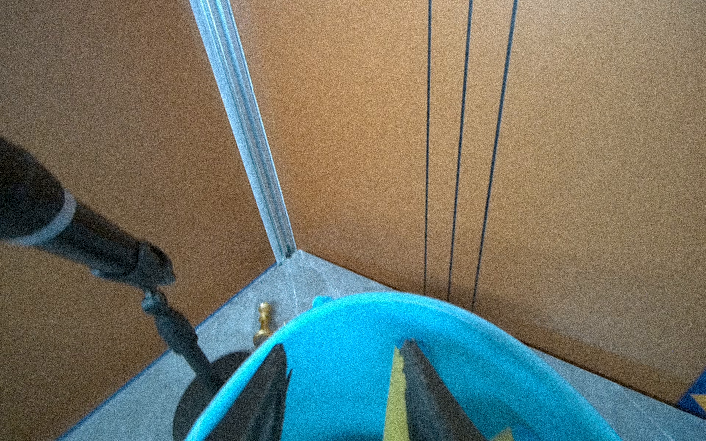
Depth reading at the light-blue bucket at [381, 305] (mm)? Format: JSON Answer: {"estimate_mm": 189}
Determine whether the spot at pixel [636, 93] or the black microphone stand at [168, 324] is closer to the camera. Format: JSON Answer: {"estimate": "spot at pixel [636, 93]"}
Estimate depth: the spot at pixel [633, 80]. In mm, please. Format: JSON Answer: {"estimate_mm": 189}
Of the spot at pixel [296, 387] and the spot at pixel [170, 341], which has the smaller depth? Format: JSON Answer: {"estimate": "spot at pixel [296, 387]"}
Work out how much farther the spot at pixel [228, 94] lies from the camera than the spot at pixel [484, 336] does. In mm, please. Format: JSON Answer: {"estimate_mm": 280}
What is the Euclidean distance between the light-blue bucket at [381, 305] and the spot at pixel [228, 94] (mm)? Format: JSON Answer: {"estimate_mm": 428}
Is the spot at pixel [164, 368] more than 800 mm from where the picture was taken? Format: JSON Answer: {"estimate": false}
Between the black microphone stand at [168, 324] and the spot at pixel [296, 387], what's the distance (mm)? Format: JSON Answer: {"estimate_mm": 150}
